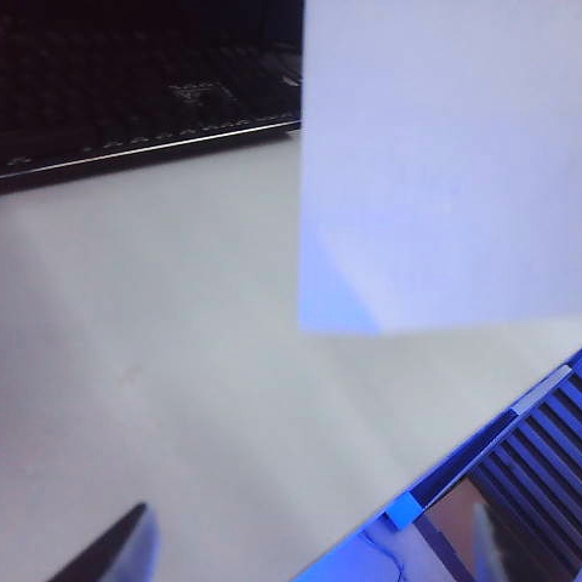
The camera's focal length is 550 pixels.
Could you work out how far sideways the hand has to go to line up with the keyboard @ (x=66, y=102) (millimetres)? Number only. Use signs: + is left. 223
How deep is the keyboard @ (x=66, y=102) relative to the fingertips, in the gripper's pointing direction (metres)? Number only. 0.373
